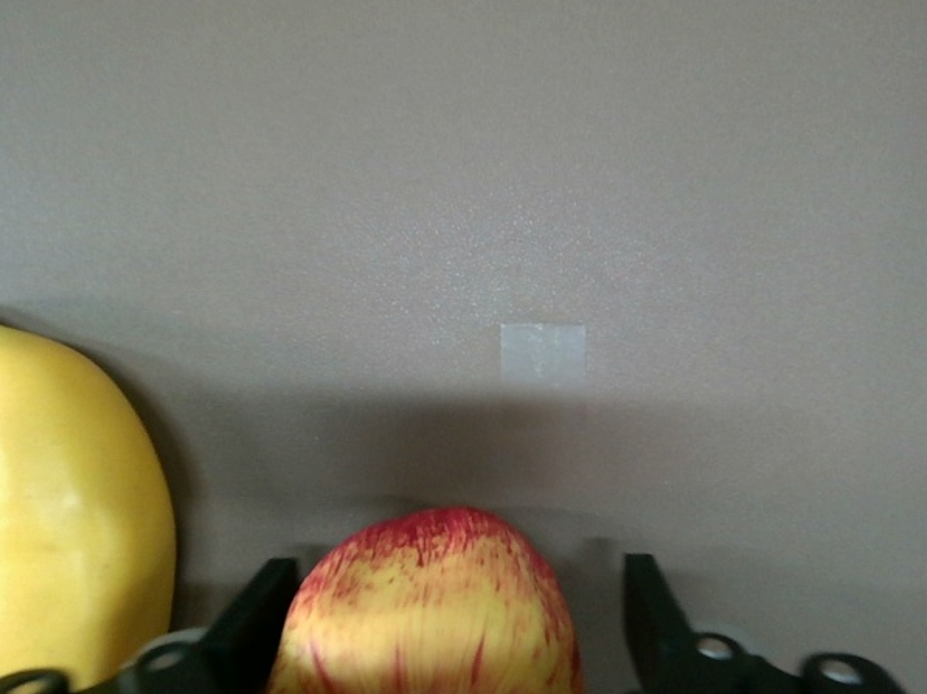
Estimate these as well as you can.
the apple located at 437,610 horizontal offset from tool tip = 0.2cm to the left
the apple located at 437,610 camera depth = 11.7cm
